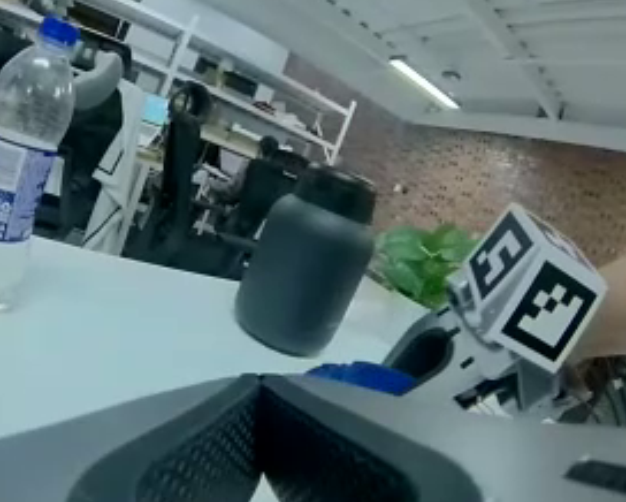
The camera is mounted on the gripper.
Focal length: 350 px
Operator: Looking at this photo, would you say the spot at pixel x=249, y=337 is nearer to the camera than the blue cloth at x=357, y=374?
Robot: No.
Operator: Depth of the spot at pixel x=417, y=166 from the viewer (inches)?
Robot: 187.1 inches.
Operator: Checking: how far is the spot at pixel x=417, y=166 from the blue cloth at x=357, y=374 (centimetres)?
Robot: 486.8 centimetres.
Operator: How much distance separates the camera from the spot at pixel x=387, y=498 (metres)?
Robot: 0.062 metres.
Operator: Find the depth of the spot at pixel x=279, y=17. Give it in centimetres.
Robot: 343.5 centimetres.
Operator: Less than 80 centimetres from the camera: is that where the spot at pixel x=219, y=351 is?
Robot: Yes.
